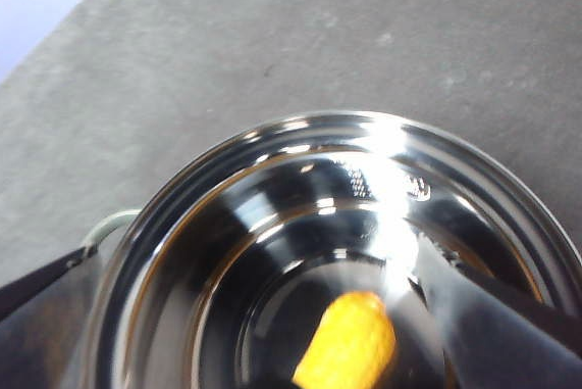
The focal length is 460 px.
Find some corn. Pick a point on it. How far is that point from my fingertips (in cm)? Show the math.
Where the fingertips would meet: pixel (263, 255), depth ≈ 13.4 cm
Corn: pixel (346, 352), depth ≈ 24.3 cm
Ahead = object depth − fingertip depth = 24.3 − 13.4 = 10.9 cm
Right of the fingertips ≈ 4.3 cm
Down from the fingertips ≈ 7.2 cm
Straight-line distance = √(ahead² + right² + down²) = √(10.9² + 4.3² + 7.2²) = 13.8 cm
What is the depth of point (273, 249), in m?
0.320
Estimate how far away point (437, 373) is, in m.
0.267
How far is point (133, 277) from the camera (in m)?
0.257
